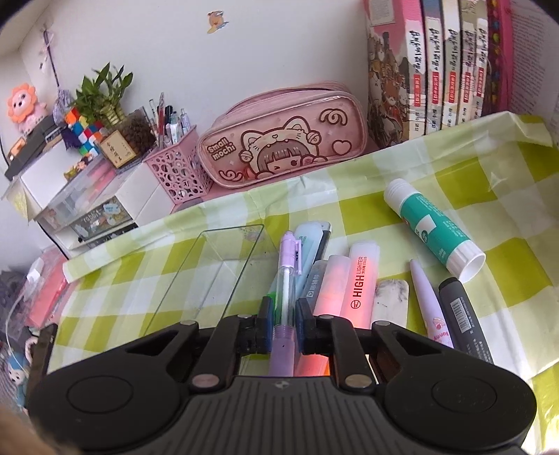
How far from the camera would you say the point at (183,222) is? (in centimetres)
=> 32.7 cm or so.
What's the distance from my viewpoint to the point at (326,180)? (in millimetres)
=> 290 mm from the camera.
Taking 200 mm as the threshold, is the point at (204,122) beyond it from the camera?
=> Yes.
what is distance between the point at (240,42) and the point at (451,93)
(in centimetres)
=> That's roughly 28.7 cm.
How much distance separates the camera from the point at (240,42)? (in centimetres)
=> Depth: 28.9 cm.
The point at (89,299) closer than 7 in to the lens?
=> No.
